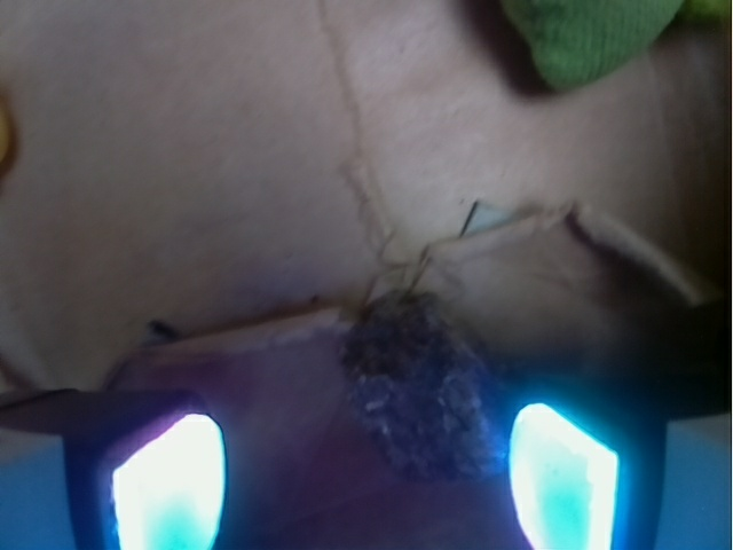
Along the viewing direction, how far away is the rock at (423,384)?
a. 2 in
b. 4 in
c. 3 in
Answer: c
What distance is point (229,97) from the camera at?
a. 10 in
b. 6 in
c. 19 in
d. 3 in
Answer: d
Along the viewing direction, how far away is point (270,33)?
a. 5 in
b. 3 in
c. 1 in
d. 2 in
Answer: b
